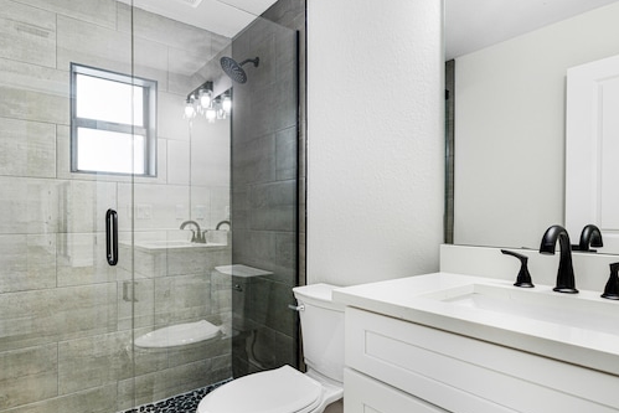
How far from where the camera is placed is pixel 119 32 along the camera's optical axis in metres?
1.97

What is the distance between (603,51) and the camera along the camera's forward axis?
1098mm

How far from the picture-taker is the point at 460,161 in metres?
1.42

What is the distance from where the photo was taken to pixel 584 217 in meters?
1.10

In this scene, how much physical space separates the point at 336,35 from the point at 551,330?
1.66 meters

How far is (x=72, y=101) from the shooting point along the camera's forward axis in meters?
1.90

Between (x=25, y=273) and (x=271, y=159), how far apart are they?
53.1 inches

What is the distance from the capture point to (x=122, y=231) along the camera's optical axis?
1915 mm

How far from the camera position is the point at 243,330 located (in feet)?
6.90

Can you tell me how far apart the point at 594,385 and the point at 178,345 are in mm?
1860

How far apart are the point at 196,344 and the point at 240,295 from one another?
346 millimetres

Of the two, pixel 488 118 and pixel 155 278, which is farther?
pixel 155 278

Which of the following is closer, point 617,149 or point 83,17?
point 617,149

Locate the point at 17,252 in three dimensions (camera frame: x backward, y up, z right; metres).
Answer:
(-1.78, -0.22, -1.40)

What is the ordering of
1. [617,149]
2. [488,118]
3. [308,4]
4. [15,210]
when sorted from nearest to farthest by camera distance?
[617,149], [488,118], [15,210], [308,4]

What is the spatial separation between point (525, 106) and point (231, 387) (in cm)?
146

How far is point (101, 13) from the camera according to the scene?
6.56 feet

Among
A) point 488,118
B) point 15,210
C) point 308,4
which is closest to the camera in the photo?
point 488,118

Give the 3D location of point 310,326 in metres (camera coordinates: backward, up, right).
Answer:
(-1.62, -0.53, 0.00)

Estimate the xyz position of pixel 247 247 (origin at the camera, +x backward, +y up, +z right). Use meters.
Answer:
(-2.11, -0.23, -0.35)

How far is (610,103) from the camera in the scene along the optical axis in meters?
1.07

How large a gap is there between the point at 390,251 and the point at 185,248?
1.10 m

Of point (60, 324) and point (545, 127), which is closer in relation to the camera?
point (545, 127)
